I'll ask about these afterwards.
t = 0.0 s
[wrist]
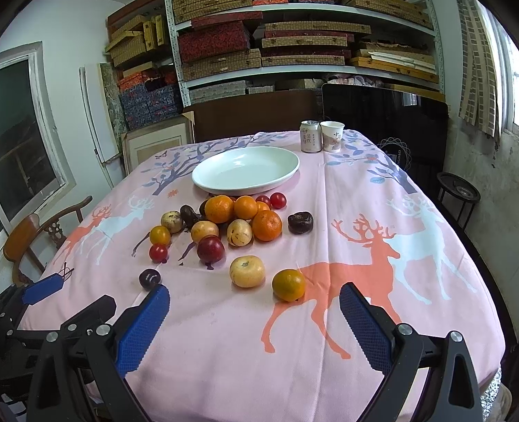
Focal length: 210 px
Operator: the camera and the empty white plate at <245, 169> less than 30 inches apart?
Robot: yes
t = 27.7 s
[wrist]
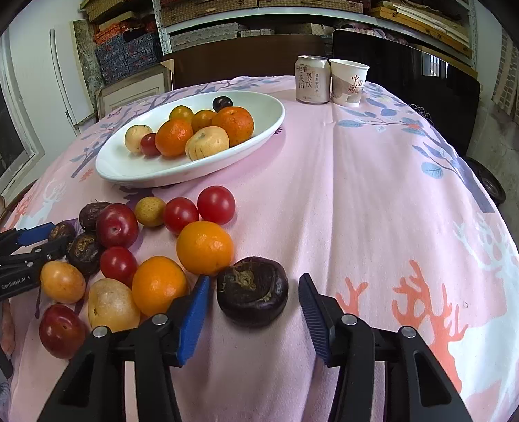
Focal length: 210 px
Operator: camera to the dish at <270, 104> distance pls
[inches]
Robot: Maybe 10.8 inches.
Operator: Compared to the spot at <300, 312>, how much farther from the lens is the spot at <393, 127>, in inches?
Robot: Depth difference is 5.6 inches.
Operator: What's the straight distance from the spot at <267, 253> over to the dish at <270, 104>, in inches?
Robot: 8.8 inches or so.
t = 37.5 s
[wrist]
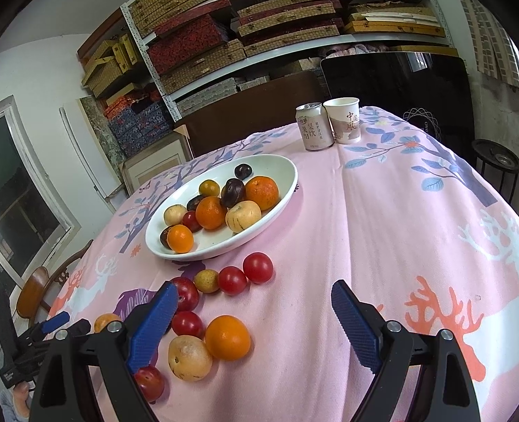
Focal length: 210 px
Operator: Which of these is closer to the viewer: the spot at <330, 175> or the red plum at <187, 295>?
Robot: The red plum at <187, 295>, it seems.
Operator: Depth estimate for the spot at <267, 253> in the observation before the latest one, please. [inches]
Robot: 5.6 inches, roughly.
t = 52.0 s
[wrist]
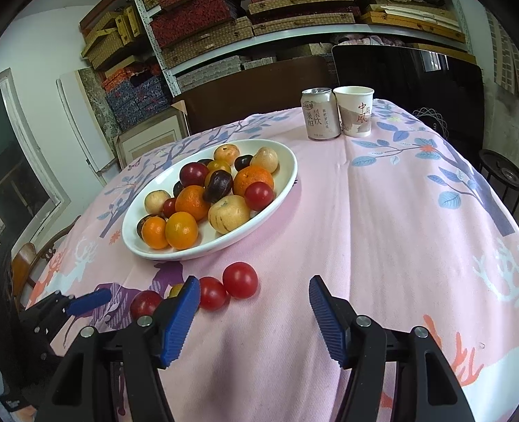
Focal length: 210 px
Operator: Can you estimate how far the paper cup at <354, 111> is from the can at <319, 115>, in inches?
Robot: My estimate is 2.4 inches.
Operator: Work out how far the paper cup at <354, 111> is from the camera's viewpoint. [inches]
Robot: Around 11.8 inches.
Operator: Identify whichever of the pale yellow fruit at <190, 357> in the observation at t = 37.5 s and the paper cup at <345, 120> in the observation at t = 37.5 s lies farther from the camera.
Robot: The paper cup is the farther one.
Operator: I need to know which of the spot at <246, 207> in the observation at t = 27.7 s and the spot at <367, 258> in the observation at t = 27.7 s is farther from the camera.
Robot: Farther: the spot at <246, 207> in the observation at t = 27.7 s
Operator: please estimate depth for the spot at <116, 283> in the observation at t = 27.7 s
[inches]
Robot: I'd say 4.0 inches.
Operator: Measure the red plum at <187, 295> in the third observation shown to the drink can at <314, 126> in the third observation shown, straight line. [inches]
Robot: It's about 14.0 inches.
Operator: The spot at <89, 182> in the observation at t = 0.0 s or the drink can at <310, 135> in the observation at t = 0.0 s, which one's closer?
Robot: I'd say the drink can at <310, 135> in the observation at t = 0.0 s.
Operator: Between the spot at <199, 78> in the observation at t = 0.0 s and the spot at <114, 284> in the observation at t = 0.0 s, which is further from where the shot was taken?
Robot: Probably the spot at <199, 78> in the observation at t = 0.0 s.
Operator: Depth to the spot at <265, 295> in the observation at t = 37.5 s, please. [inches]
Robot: Looks like 7.4 inches.
